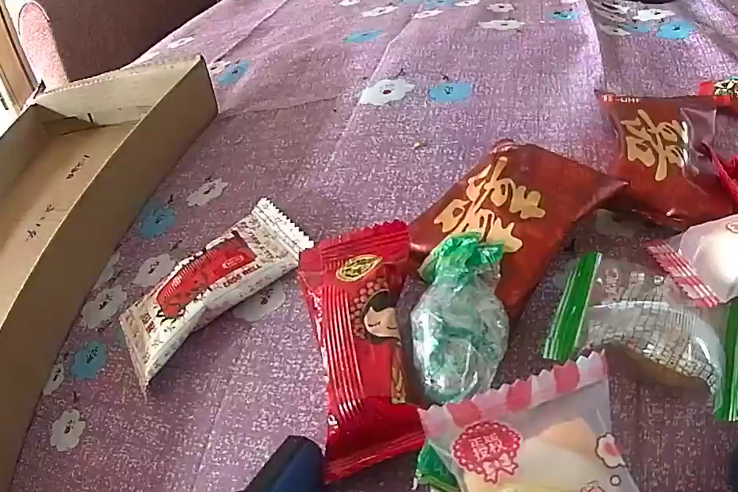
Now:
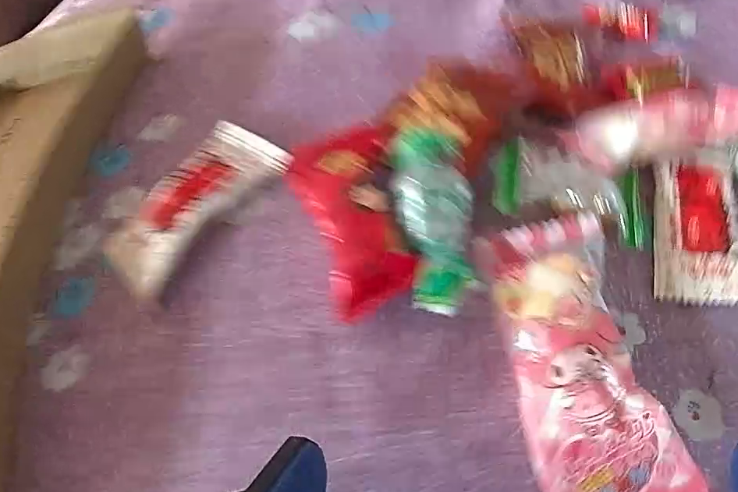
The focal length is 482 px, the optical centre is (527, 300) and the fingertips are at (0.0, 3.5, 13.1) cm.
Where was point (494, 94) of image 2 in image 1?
[569, 194]
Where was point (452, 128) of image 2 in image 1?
[505, 238]
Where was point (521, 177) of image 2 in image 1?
[587, 308]
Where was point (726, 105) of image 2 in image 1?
out of view
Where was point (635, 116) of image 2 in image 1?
out of view
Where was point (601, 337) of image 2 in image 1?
out of view
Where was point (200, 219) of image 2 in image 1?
[203, 311]
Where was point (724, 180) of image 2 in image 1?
out of view
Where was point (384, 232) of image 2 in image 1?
[392, 372]
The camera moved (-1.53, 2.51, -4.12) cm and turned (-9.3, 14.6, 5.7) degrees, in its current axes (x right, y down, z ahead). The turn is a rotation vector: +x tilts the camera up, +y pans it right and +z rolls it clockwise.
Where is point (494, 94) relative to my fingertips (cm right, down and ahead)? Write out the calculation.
In image 1: (569, 194)
Lens distortion: small
Without the rotation = (569, 194) rotated by (9.3, -14.6, -5.7) degrees = (429, 108)
Parallax in x = 429 - 494 = -65 px
Pixels from centre = 429 - 527 = -98 px
Depth = (focal length * move right - pixels from centre * move ahead) / parallax = (482 * (-1.53) - (-98) * (-4.12)) / (-65) = (-737.46 - 403.76) / (-65) = -1141.22 / (-65) = 17.6 cm
Right of the camera: about -1.3 cm
Down from the camera: about -8.0 cm
From the fingertips = (right, down, depth) - fingertips = (-1.3, -8.0, 17.6) - (0.0, 3.5, 13.1) = (-1.3, -11.5, 4.5) cm
Is that point where the fingertips would close? no
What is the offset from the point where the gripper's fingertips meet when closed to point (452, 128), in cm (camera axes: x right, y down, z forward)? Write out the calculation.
In image 1: (505, 238)
Lens distortion: small
Without the rotation = (505, 238) rotated by (9.3, -14.6, -5.7) degrees = (364, 160)
Parallax in x = 364 - 452 = -88 px
Pixels from centre = 364 - 527 = -163 px
Depth = (focal length * move right - pixels from centre * move ahead) / parallax = (482 * (-1.53) - (-163) * (-4.12)) / (-88) = (-737.46 - 671.56) / (-88) = -1409.02 / (-88) = 16.0 cm
Right of the camera: about -2.6 cm
Down from the camera: about -6.0 cm
From the fingertips = (right, down, depth) - fingertips = (-2.6, -6.0, 16.0) - (0.0, 3.5, 13.1) = (-2.6, -9.5, 2.9) cm
Is that point where the fingertips would close? no
